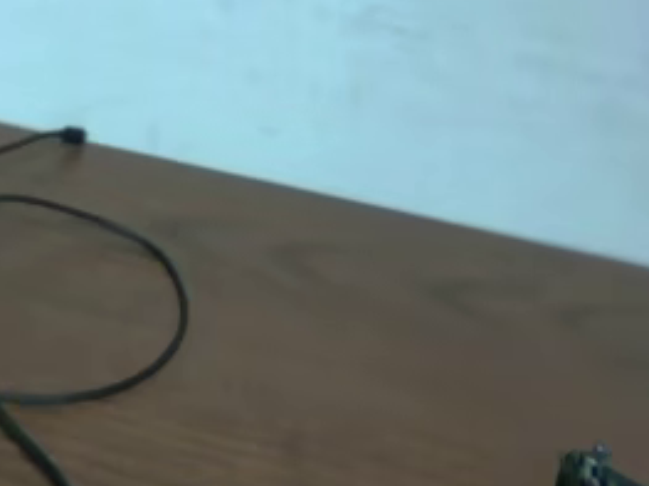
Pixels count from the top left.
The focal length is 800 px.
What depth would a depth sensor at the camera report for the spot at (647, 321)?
about 0.627m
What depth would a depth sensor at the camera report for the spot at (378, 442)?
about 0.439m
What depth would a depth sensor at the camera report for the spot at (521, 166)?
about 0.656m
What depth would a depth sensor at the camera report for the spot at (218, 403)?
about 0.427m
